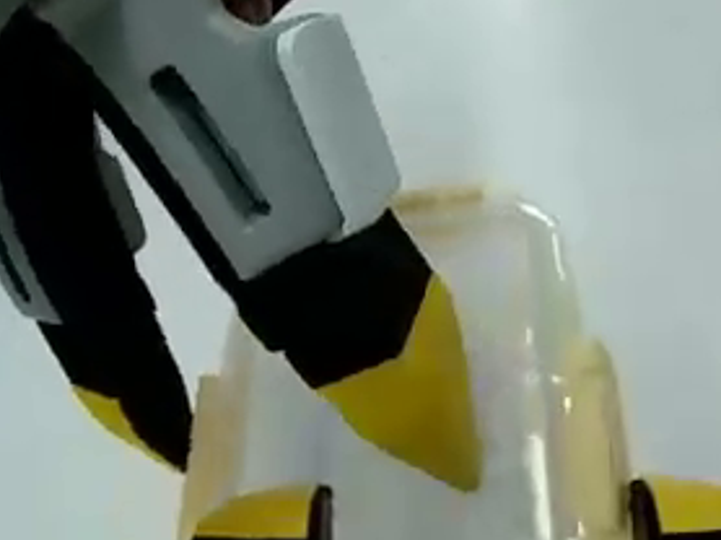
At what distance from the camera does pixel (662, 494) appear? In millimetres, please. 82
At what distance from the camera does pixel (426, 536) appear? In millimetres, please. 186
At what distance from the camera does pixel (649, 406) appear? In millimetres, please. 178
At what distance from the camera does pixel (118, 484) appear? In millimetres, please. 249
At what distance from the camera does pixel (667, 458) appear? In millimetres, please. 165
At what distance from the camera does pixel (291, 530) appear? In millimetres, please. 90
